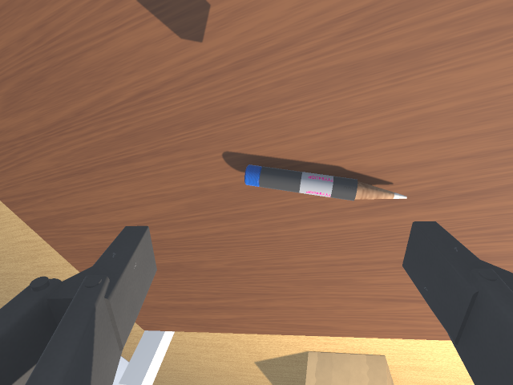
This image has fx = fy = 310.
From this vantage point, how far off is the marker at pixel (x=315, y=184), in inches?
About 8.2 in.

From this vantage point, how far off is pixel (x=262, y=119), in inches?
About 7.9 in.

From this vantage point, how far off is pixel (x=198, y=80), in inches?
About 7.6 in.

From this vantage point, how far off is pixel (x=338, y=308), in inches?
About 12.6 in.

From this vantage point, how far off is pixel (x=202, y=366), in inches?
About 94.4 in.

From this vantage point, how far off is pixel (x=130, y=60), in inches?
About 7.6 in.

